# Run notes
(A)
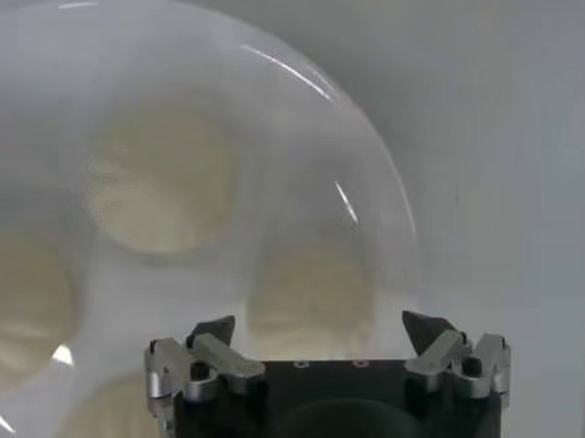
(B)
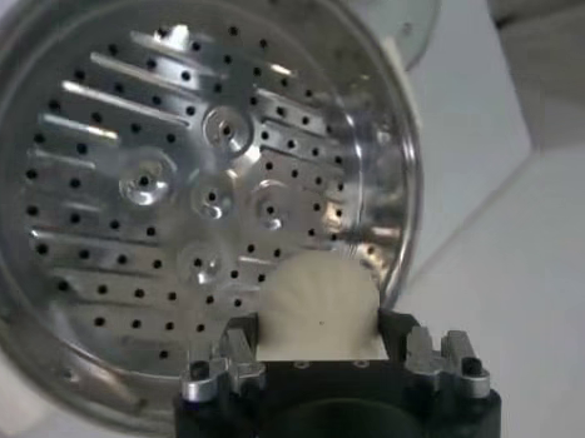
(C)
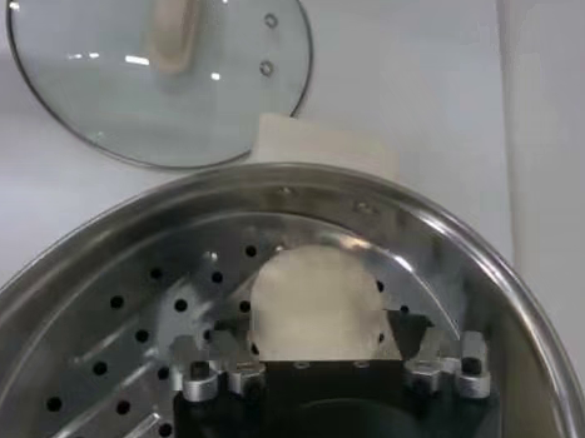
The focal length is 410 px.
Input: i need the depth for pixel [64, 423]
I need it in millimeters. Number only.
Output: 202
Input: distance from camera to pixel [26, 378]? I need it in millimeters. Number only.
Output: 199
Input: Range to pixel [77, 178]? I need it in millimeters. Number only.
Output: 370
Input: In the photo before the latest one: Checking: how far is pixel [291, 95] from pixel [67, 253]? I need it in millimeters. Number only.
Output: 206
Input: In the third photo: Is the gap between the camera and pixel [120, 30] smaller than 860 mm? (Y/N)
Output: Y.
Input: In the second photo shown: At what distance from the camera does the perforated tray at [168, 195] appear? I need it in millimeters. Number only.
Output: 302
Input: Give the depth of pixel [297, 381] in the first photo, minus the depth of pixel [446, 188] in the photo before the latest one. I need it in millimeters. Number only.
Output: -490
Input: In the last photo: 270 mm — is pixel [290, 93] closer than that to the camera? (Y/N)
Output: N.
